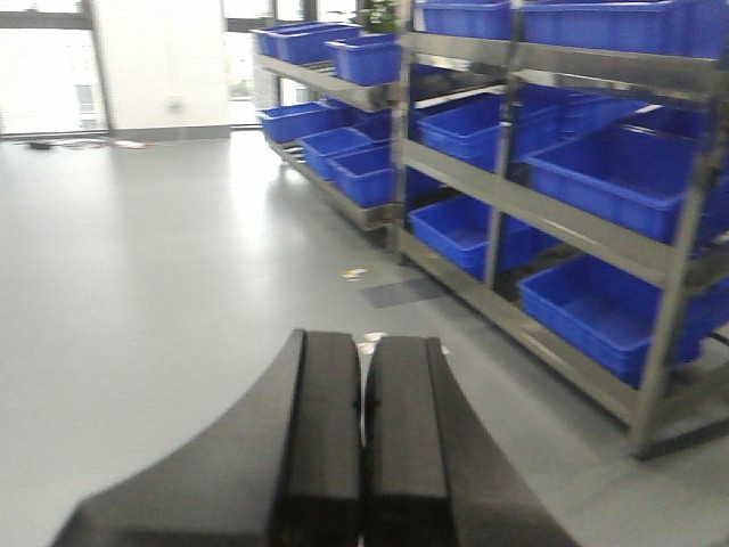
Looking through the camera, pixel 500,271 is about one hundred eighty-five centimetres away.
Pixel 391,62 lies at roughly two hundred twenty-five centimetres from the camera.
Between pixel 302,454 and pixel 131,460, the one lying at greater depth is pixel 131,460.
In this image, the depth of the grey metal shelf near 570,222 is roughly one hundred forty-eight centimetres.
